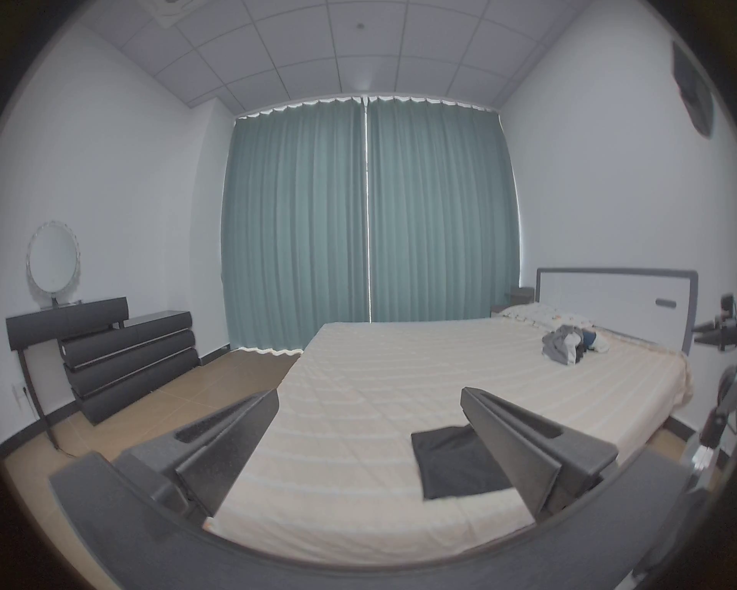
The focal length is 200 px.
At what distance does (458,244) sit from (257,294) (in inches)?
84.05

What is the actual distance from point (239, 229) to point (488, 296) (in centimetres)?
277.4

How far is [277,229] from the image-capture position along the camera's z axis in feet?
6.128

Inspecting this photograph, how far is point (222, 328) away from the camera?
1880mm

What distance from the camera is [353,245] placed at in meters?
1.884

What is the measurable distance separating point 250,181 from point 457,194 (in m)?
2.224

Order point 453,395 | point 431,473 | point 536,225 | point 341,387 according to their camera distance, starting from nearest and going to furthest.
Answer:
point 431,473, point 453,395, point 341,387, point 536,225

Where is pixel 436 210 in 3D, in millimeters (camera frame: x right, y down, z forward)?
(679, -840, 1837)

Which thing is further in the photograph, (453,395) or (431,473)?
(453,395)

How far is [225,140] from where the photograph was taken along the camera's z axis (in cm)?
164.3

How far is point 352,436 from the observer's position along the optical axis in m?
0.417

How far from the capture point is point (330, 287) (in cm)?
193.1

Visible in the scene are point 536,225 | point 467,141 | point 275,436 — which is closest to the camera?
point 275,436

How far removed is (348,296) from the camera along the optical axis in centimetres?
193.9

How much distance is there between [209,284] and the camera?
171.0 centimetres

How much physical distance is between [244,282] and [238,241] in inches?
17.57

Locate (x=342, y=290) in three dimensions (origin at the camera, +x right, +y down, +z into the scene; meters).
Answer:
(-0.253, -0.047, 1.932)

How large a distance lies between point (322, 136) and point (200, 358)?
101.58 inches

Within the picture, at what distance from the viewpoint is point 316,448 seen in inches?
14.66

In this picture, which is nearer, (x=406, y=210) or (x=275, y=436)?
(x=275, y=436)

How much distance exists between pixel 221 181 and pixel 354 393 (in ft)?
8.345

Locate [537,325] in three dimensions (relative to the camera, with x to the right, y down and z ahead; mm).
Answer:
(1248, 224, 1183)

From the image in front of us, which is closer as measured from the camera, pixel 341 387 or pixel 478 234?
pixel 341 387
